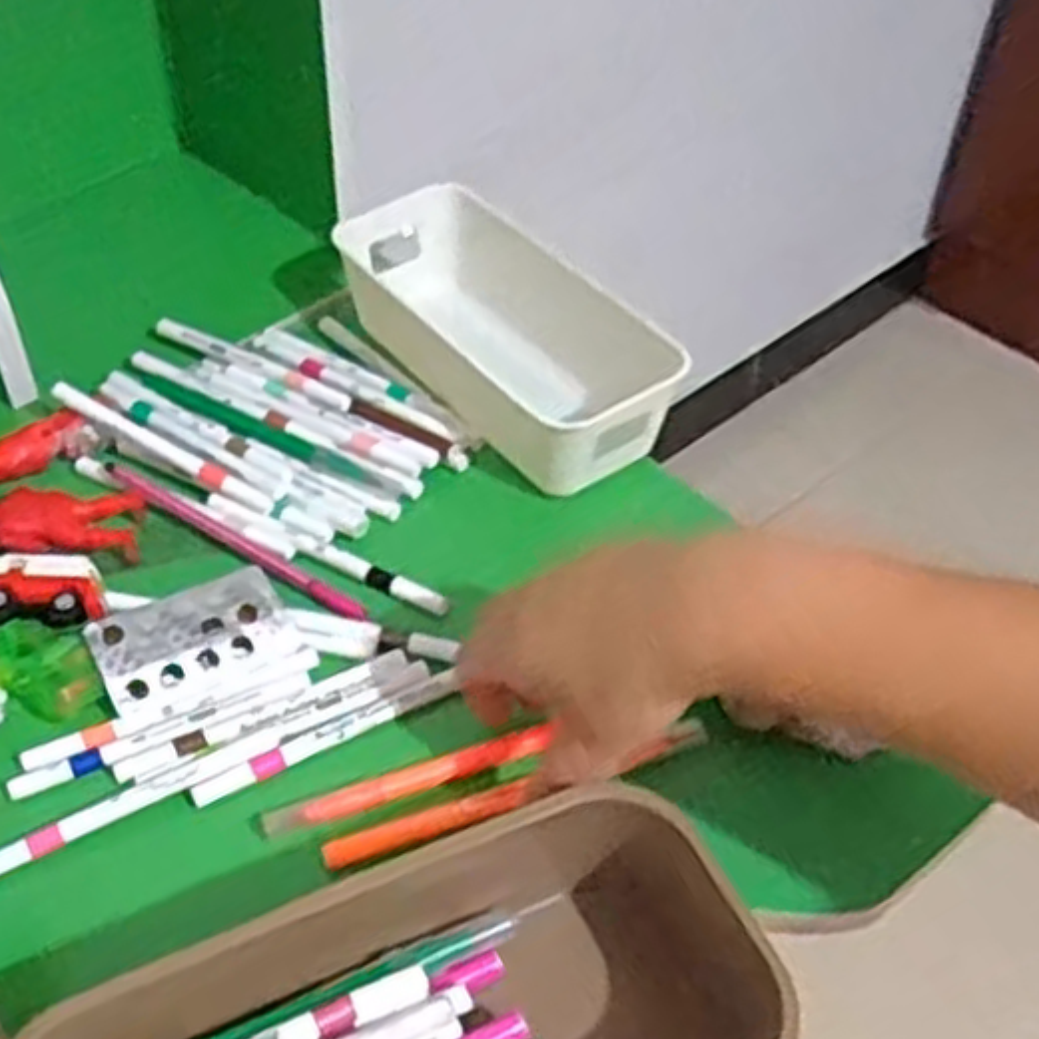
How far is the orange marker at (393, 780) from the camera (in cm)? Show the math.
Opposite edges: (263, 831), (552, 732)
Physical size across the view: about 12.6 cm
Apparent size = sqrt((552 - 263)^2 + (831 - 732)^2) = 305 px
Focal length: about 1280 px
Distance = focal length * physical size / apparent size = 1280 * 12.6 / 305 = 52.9 cm
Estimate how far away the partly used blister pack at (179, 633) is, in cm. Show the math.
Opposite edges: (100, 674), (285, 608)
Physical size across the view: about 8.9 cm
Apparent size = sqrt((285 - 100)^2 + (674 - 608)^2) = 196 px
Distance = focal length * physical size / apparent size = 1280 * 8.9 / 196 = 58.1 cm
